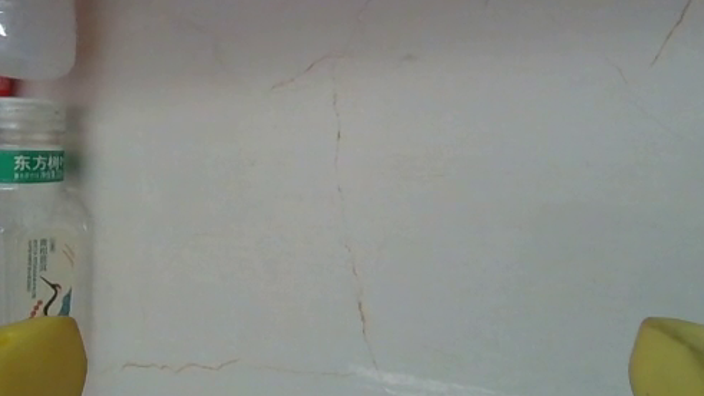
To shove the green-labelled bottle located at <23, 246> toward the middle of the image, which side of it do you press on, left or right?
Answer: left
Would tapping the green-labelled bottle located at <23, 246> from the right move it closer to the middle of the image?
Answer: no
